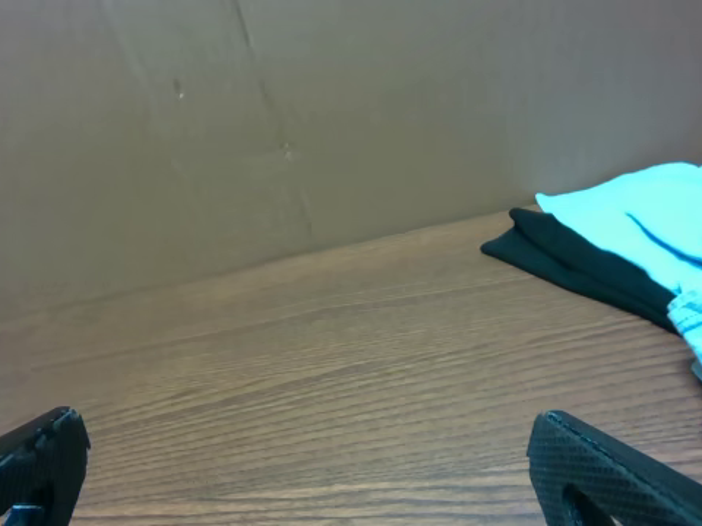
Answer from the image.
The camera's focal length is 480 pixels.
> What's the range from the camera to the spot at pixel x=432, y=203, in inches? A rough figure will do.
It's about 25 inches away.
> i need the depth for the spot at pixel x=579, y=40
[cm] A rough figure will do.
The spot at pixel x=579, y=40 sits about 54 centimetres away.
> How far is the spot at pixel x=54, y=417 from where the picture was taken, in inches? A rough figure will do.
The spot at pixel x=54, y=417 sits about 3 inches away.
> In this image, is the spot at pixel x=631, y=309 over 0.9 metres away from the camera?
no
